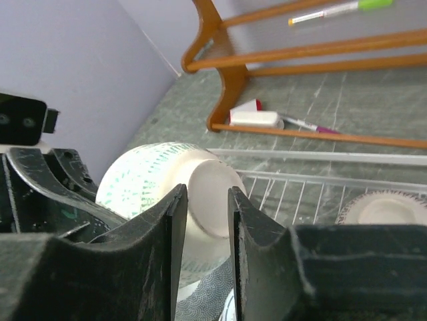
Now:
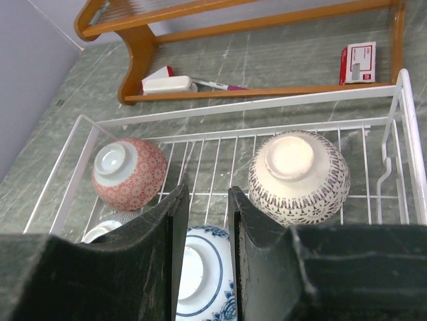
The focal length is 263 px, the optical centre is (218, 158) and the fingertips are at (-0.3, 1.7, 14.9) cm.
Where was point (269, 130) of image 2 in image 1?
[361, 183]
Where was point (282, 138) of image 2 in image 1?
[380, 197]
